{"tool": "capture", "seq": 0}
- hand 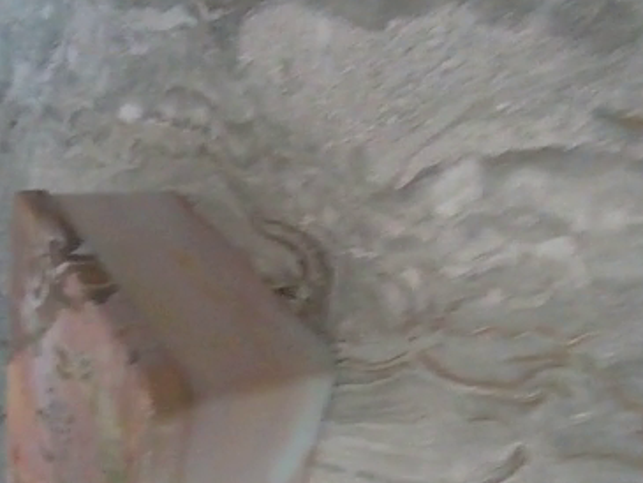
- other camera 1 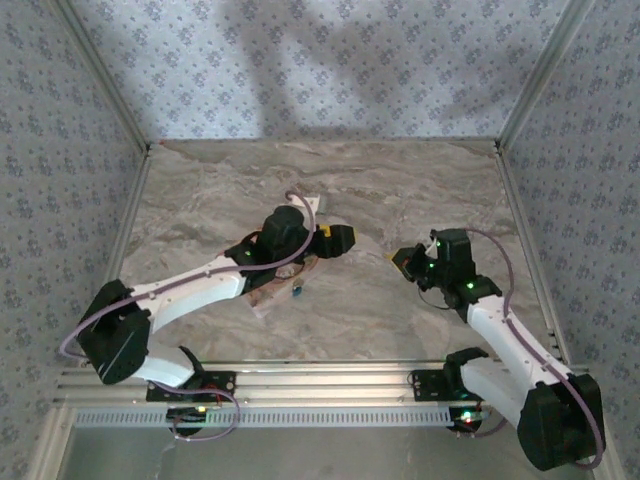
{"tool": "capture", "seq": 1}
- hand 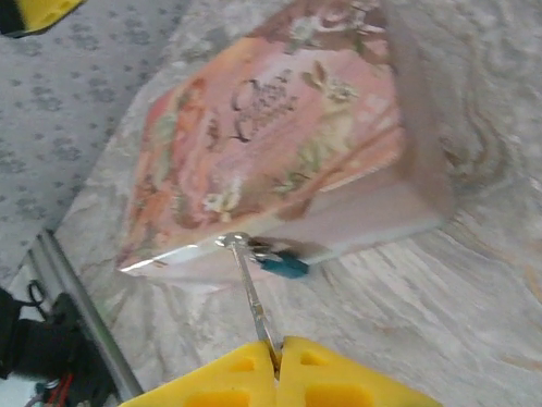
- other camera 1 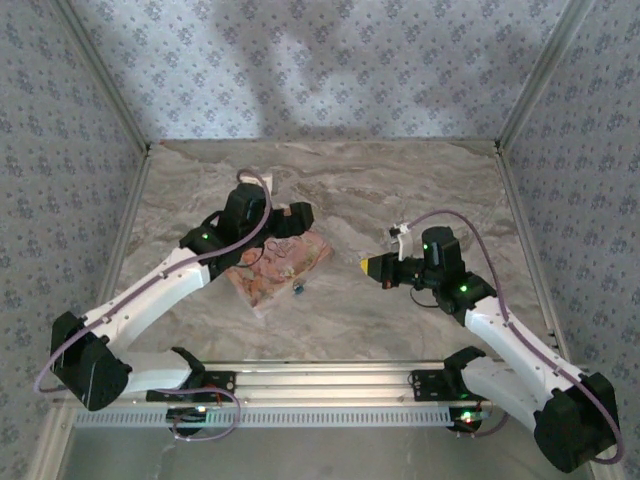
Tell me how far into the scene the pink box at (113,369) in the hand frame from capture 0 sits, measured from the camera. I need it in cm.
25 centimeters
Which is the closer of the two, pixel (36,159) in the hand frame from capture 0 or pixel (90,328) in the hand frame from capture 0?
Pixel (90,328) in the hand frame from capture 0
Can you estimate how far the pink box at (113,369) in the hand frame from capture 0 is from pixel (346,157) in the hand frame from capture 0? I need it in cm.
12 centimeters
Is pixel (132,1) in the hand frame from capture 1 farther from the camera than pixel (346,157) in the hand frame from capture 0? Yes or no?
Yes
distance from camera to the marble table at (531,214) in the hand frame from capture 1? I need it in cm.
23 centimeters
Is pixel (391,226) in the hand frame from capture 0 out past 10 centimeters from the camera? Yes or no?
Yes
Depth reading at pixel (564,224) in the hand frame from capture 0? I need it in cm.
20 centimeters
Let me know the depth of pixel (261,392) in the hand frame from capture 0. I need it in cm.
26 centimeters
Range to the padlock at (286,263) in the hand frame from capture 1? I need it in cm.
30 centimeters
